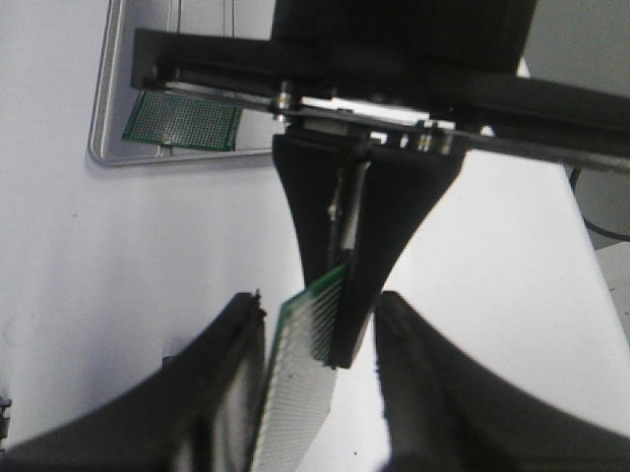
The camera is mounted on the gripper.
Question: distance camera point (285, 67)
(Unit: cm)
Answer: 13.2

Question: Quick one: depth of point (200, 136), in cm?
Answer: 34.4

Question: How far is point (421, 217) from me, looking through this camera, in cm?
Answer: 12.4

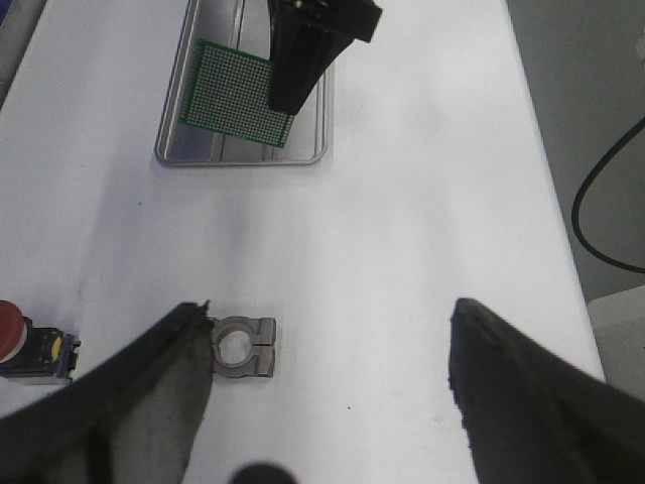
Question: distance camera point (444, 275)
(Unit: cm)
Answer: 36.2

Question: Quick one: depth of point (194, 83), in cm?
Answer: 31.1

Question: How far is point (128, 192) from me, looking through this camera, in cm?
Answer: 41.1

